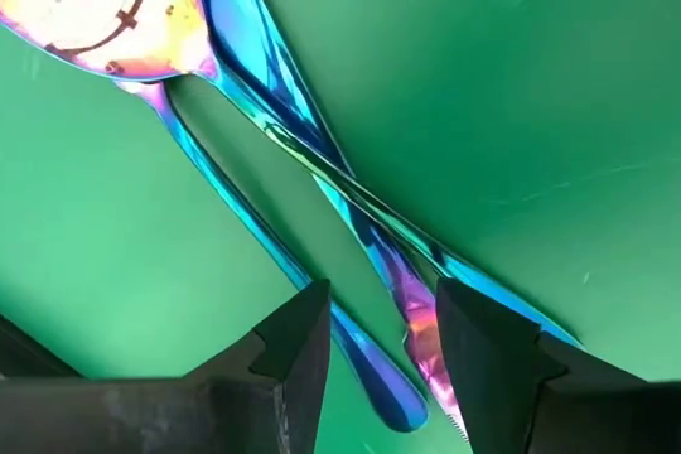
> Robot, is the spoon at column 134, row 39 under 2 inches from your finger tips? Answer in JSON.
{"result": false}
